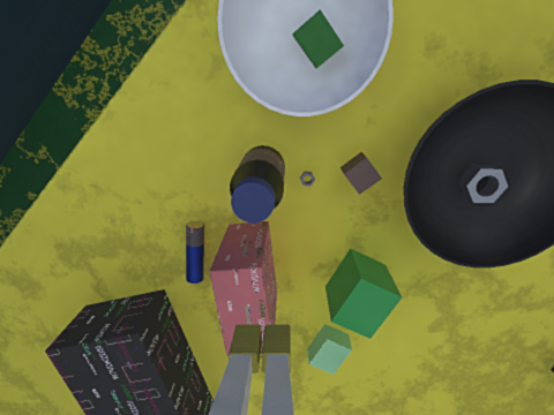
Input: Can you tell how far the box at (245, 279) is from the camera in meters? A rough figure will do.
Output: About 0.26 m.
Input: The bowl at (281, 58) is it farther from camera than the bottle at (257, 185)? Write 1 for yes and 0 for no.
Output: 1
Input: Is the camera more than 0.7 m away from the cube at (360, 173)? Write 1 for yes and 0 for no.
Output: 0
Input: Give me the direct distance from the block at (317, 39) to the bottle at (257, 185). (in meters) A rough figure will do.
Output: About 0.13 m apart.
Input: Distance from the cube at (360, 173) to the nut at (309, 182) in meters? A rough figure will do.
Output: Just about 0.05 m.
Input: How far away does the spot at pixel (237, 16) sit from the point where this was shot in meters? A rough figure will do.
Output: Roughly 0.26 m from the viewpoint.
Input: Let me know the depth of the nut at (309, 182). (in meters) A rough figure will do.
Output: The nut at (309, 182) sits about 0.32 m away.
